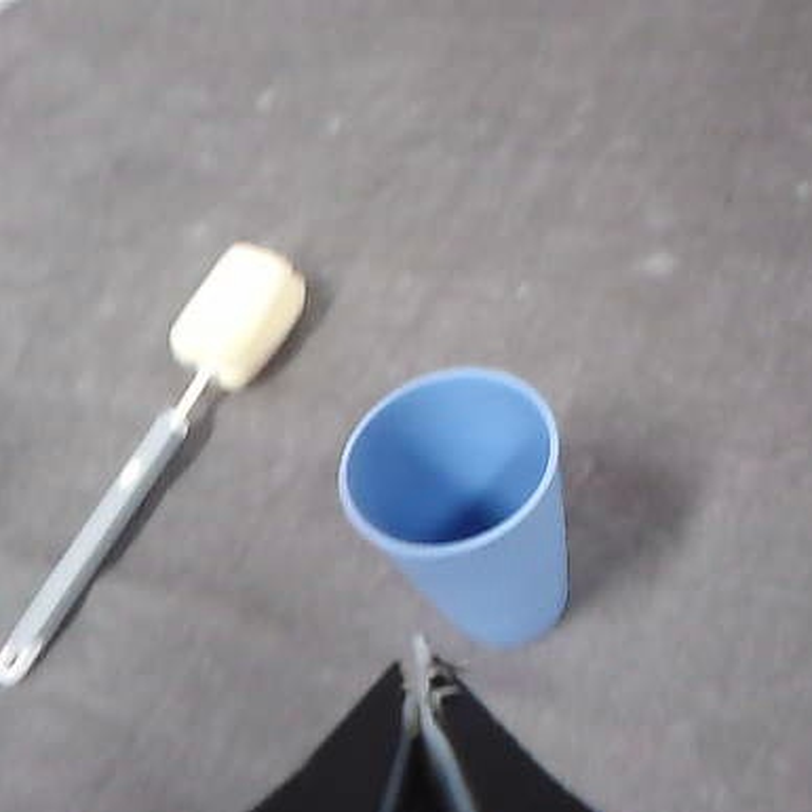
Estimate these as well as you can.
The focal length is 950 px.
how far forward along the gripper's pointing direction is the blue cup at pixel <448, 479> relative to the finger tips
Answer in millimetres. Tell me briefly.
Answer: About 269 millimeters along the axis.
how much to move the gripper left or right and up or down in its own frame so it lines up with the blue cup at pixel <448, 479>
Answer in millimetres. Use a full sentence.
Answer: The gripper should go 13 millimeters to the right and 66 millimeters down.
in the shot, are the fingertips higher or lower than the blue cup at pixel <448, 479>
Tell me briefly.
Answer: In the shot, the fingertips appear lower than the blue cup at pixel <448, 479>.
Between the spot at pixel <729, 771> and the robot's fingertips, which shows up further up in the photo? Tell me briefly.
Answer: The robot's fingertips are further up in the photo.
